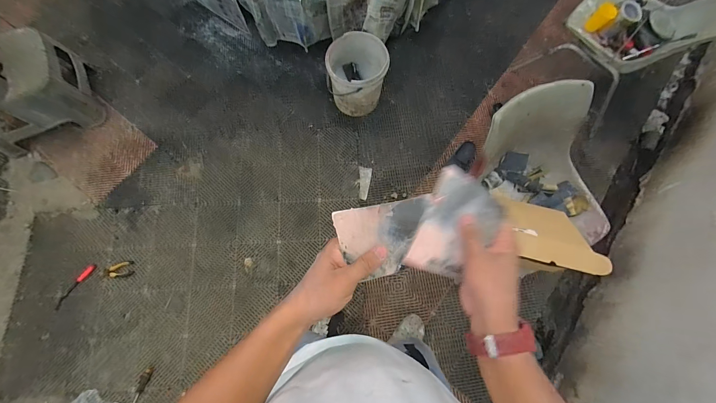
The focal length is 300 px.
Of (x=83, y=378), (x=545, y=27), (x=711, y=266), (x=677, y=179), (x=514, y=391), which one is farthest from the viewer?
(x=545, y=27)

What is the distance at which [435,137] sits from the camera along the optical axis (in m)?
1.645

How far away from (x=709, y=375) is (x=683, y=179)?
969 mm

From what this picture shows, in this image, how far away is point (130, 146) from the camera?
62.55 inches

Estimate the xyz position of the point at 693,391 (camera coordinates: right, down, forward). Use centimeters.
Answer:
(96.0, 54.2, 86.5)

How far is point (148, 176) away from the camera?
1.556 m

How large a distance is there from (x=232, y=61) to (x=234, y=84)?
0.158m

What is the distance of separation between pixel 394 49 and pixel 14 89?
1867 millimetres

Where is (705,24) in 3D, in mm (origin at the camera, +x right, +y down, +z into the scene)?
(1500, -761, 1305)

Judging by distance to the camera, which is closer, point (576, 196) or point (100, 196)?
point (576, 196)

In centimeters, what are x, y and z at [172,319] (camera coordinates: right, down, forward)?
(-82.8, 52.9, 135.2)

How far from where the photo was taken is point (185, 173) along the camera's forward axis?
1563 millimetres

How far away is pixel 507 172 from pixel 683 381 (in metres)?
0.809

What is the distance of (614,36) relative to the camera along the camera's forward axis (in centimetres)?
143.6

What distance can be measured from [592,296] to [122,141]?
2519 millimetres

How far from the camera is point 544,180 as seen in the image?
1.181 metres

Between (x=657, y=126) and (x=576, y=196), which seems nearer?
(x=576, y=196)

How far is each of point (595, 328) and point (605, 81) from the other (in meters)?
1.142

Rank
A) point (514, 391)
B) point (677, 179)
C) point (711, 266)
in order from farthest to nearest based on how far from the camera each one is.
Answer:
point (677, 179)
point (711, 266)
point (514, 391)

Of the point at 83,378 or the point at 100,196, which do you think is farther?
the point at 100,196

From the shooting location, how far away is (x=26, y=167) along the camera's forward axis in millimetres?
1532

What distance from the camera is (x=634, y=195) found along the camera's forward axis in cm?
165.6

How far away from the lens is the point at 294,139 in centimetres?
161.8
